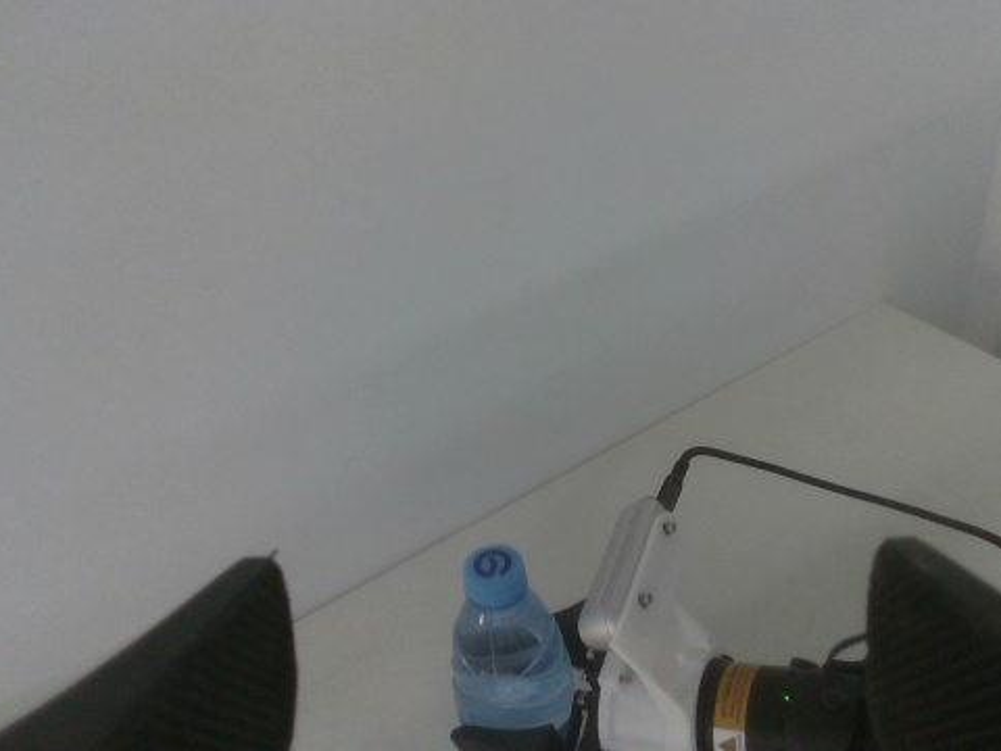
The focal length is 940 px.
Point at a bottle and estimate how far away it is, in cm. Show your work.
Pixel: (514, 679)
Edges: (453, 640), (562, 640)
Apparent size = 562 - 453 = 109 px
Physical size ~ 5.5 cm
Depth = focal length * physical size / apparent size = 940 * 5.5 / 109 = 47.4 cm
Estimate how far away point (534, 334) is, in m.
0.67
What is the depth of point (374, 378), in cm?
60.8
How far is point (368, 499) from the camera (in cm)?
65.4
